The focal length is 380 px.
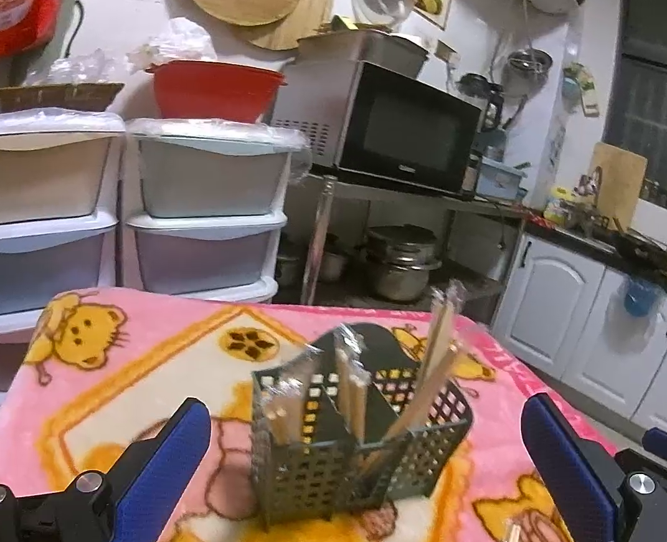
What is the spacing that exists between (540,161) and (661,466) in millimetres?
1998

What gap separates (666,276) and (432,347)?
1467 millimetres

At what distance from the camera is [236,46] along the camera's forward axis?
899mm

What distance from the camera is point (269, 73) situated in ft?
2.206

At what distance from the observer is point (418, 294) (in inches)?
47.47

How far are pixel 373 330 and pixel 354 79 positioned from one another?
2.170 feet

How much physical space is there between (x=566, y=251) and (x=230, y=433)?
62.53 inches

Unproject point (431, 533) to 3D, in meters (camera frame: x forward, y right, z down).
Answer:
(0.283, 0.087, 0.239)

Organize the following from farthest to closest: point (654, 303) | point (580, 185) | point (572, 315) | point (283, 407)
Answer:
point (580, 185) > point (572, 315) > point (654, 303) > point (283, 407)

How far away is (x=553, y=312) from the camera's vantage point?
1.527 m

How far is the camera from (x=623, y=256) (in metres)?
1.270

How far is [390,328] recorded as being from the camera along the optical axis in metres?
0.687

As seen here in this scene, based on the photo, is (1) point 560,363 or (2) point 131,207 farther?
(1) point 560,363

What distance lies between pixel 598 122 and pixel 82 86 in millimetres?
2347

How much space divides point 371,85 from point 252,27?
409mm

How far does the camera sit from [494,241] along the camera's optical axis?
5.639ft

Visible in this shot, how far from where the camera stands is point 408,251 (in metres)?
1.118

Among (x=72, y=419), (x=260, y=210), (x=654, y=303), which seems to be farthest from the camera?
(x=654, y=303)

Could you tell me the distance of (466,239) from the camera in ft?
6.004

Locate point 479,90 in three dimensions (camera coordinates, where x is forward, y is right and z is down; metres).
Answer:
(1.136, 0.480, -0.624)

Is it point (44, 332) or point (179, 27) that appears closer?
point (44, 332)

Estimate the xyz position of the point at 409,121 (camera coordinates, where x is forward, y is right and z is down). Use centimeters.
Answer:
(86.8, 17.8, -36.3)

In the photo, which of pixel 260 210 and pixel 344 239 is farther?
pixel 344 239
